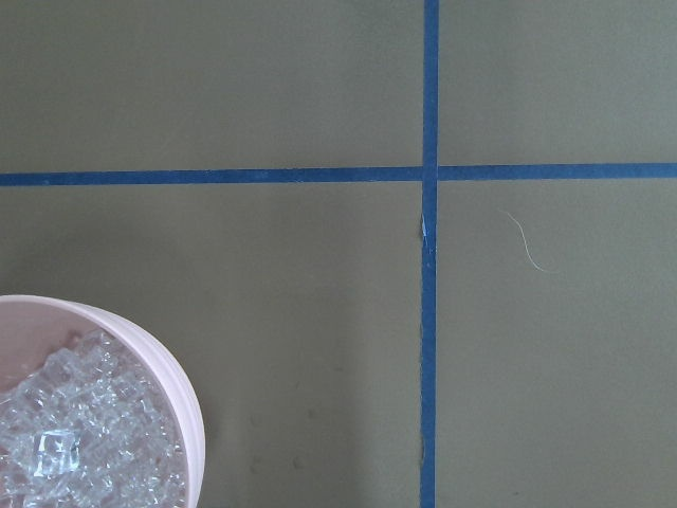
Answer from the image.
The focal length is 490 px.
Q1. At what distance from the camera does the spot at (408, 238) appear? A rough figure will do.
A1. About 347 mm.

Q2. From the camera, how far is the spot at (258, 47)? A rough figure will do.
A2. Close to 358 mm.

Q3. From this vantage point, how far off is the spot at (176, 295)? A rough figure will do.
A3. Approximately 364 mm.

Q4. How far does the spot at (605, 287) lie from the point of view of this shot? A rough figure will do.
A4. Close to 333 mm.

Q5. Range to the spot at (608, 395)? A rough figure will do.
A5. 333 mm.

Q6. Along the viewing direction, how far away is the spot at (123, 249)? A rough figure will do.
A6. It's 369 mm away.

